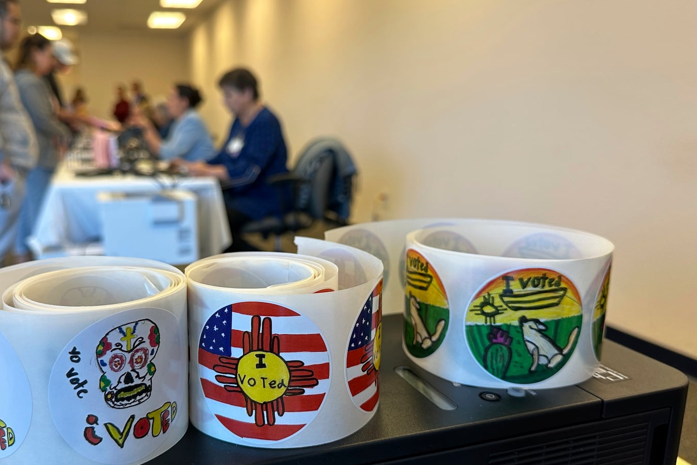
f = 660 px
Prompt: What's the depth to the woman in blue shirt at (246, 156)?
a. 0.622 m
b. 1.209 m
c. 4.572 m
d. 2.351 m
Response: c

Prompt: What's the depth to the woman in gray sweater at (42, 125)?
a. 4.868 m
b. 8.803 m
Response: a

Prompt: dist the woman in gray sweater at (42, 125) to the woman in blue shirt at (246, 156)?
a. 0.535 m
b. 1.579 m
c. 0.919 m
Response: b

